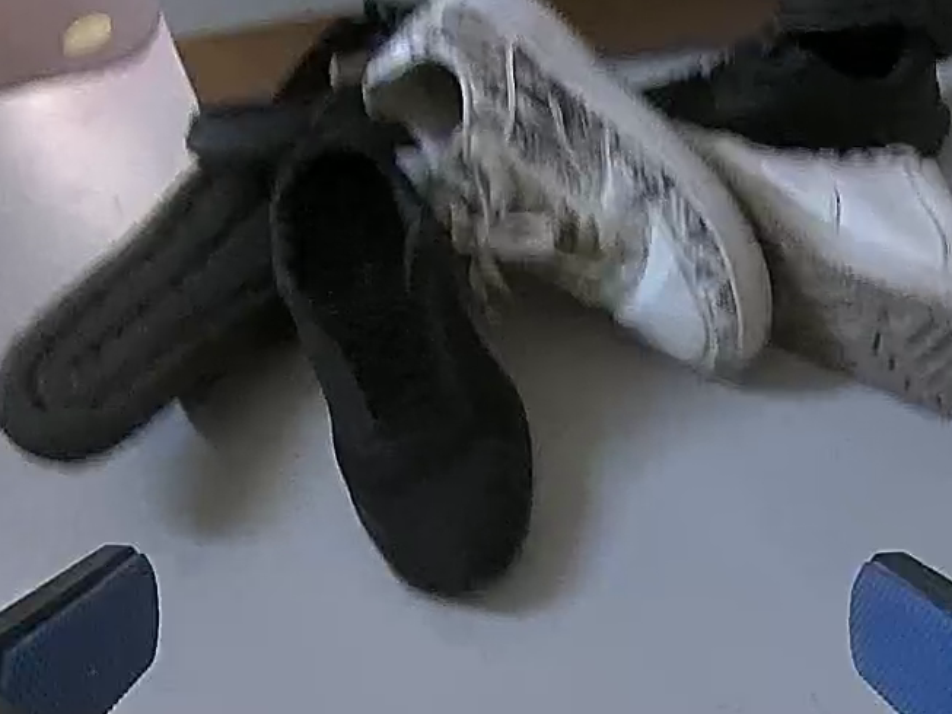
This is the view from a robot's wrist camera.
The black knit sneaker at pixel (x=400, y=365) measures 10.1cm across.
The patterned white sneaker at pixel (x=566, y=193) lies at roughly 62.8cm from the camera.
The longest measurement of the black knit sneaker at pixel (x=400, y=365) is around 28.1cm.
